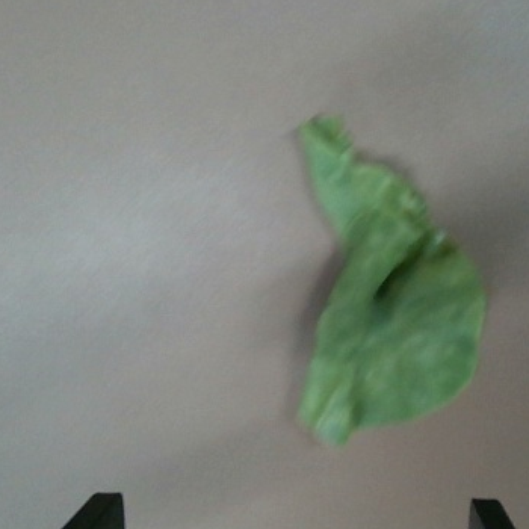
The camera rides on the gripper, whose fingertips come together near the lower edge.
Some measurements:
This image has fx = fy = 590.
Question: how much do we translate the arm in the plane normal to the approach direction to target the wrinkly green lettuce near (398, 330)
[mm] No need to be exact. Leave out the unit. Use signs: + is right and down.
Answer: (39, -43)

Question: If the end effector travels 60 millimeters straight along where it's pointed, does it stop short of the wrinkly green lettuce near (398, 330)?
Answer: Yes

